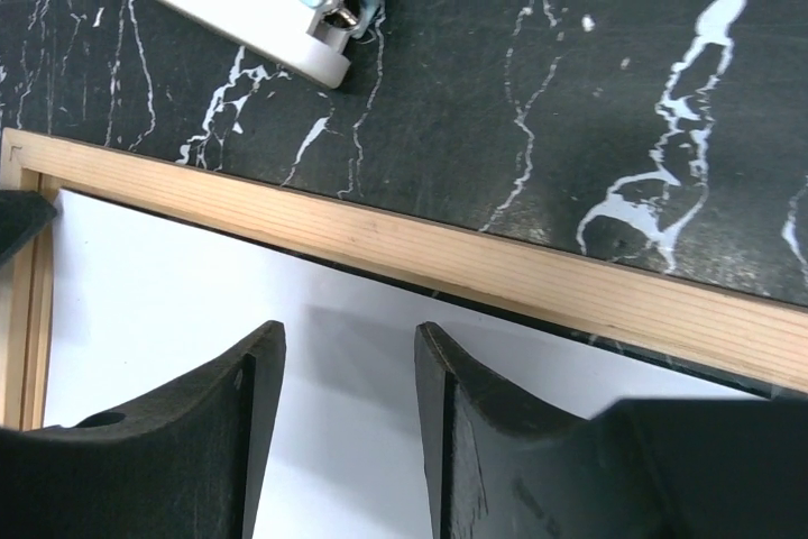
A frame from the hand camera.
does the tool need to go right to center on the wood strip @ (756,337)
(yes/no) yes
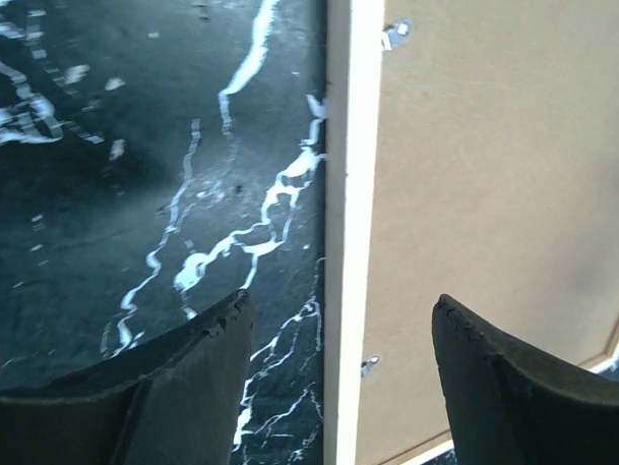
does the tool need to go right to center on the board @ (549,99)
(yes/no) yes
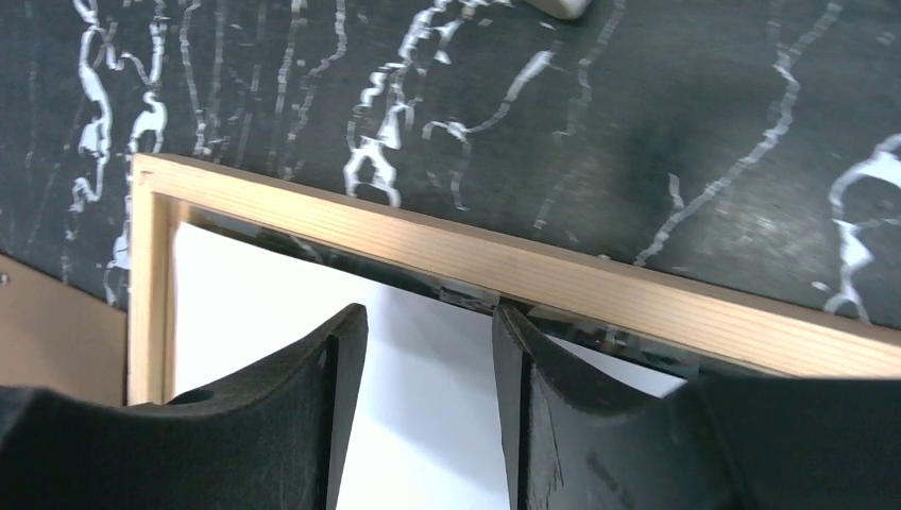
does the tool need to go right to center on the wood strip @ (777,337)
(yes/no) yes
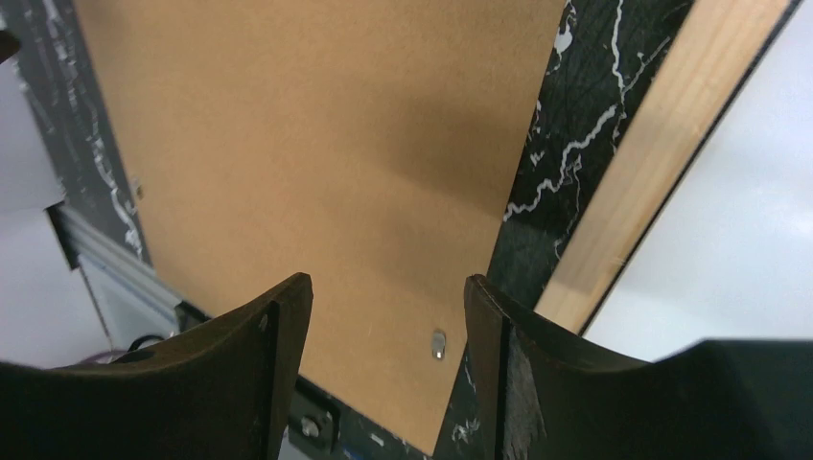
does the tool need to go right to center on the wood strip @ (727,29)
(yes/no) yes
